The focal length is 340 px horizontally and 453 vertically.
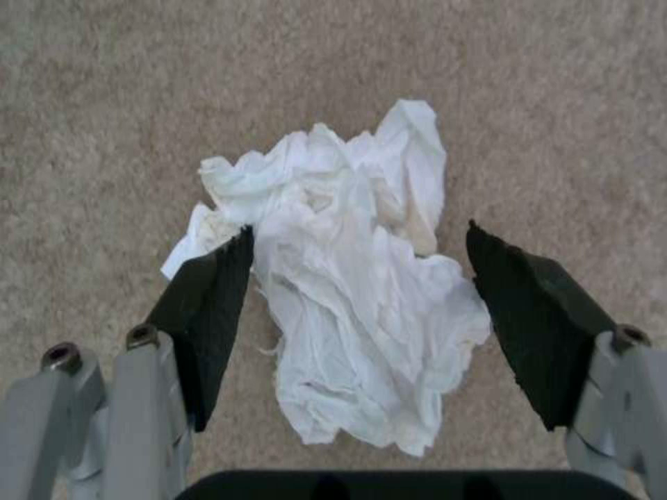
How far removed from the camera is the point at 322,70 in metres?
0.134

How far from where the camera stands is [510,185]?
141 mm

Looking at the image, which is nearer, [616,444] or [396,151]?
[616,444]

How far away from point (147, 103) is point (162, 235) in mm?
39

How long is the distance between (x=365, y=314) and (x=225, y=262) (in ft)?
0.160

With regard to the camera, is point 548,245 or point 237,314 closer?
point 237,314

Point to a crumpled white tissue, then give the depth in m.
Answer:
[347, 292], 0.118 m

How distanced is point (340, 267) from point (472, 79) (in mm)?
82

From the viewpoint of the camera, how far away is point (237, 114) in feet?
0.431

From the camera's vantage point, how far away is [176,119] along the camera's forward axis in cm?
13.0

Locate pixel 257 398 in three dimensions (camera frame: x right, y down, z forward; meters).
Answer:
(-0.031, 0.044, 0.135)

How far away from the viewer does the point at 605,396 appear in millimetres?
72

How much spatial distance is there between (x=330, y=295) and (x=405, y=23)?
3.45 inches

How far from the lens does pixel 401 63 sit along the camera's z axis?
0.136 metres

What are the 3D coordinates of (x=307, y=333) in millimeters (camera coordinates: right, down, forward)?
(-10, 22, 123)

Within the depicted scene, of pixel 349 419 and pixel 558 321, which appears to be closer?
pixel 558 321

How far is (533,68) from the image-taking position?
0.461ft

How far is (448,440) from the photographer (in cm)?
14.2
